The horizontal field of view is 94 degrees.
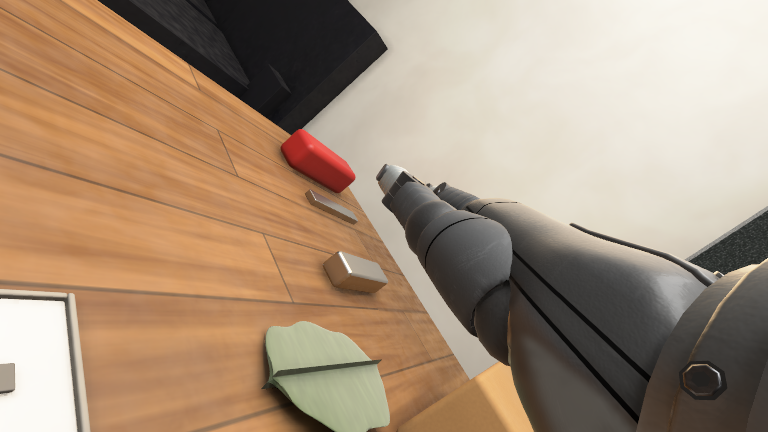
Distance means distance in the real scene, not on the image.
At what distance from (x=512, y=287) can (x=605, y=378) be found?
2.5cm

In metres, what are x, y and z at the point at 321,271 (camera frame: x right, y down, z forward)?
(-0.122, 0.108, 0.704)

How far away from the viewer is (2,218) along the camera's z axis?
0.293 m

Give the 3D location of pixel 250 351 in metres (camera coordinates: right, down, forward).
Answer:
(-0.154, 0.156, 0.416)

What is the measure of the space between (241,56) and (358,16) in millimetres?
716

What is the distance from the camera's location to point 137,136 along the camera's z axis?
51.1 cm

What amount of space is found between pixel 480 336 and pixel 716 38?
154.7cm

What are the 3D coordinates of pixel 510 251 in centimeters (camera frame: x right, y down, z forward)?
(2.8, 0.8, 8.0)

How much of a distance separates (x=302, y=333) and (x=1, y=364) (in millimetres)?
320

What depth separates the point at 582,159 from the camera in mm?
1183

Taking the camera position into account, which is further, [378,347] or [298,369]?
[378,347]

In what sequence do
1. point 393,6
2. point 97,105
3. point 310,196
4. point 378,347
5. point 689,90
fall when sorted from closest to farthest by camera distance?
point 97,105 < point 378,347 < point 310,196 < point 689,90 < point 393,6

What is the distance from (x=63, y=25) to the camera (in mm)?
543

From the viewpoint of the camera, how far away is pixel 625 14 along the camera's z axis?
124.4 centimetres

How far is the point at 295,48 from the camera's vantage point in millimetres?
1757

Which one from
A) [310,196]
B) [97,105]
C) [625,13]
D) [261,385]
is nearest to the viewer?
[261,385]

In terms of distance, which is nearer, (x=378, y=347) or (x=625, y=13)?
(x=378, y=347)

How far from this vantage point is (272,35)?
1862 mm

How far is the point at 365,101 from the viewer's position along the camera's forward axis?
1639mm

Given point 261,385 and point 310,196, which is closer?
point 261,385

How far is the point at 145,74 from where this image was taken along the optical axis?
650 mm

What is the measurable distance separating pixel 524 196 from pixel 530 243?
4.068 ft

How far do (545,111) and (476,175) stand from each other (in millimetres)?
324
